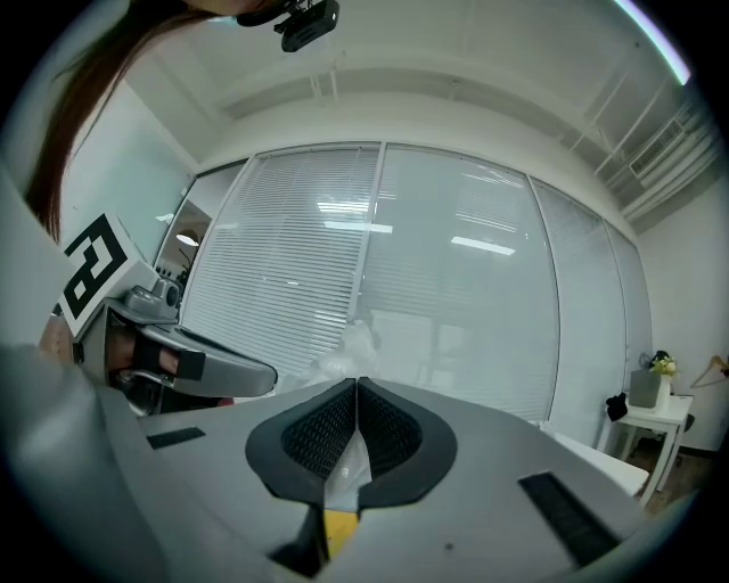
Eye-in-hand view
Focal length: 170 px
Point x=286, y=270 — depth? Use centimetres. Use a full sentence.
Point x=286, y=270 sits 78 cm from the camera.
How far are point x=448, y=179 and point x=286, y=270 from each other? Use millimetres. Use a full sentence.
The estimated distance from point x=286, y=270 to point x=448, y=179 is 1020 mm.
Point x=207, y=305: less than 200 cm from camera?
yes
